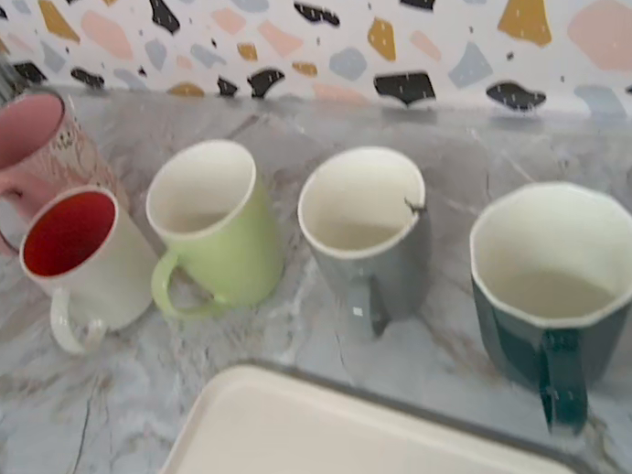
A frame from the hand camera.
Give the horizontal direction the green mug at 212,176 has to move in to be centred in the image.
right
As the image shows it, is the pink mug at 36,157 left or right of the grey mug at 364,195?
left
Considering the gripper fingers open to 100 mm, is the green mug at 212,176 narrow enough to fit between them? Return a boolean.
True
